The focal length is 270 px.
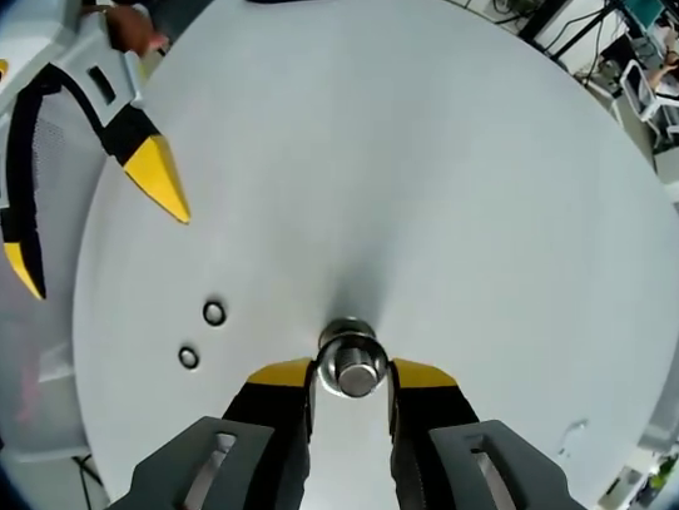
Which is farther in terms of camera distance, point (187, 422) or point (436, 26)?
point (436, 26)

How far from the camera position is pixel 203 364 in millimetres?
162

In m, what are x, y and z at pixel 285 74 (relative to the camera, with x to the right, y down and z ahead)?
(-0.044, -0.143, 0.174)

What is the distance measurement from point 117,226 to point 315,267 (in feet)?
0.566

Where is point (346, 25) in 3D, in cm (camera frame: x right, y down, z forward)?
(0.7, -21.2, 17.9)

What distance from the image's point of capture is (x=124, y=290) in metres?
0.162

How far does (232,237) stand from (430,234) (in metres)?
0.133

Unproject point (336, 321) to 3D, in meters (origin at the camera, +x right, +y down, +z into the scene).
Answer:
(-0.002, 0.042, 0.164)

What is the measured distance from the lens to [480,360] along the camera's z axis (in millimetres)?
171

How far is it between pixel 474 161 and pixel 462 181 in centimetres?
2.2

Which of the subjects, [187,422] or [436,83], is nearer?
[187,422]

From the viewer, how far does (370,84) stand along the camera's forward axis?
0.176 metres

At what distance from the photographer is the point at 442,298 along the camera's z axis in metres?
0.171

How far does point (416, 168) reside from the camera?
6.87 inches

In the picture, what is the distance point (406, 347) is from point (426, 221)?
8.7 centimetres

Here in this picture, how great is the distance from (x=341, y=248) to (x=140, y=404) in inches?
8.75

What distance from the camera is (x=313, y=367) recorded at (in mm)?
99

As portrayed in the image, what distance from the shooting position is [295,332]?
0.546 ft

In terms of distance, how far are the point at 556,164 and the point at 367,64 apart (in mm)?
199

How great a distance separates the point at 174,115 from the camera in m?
0.170
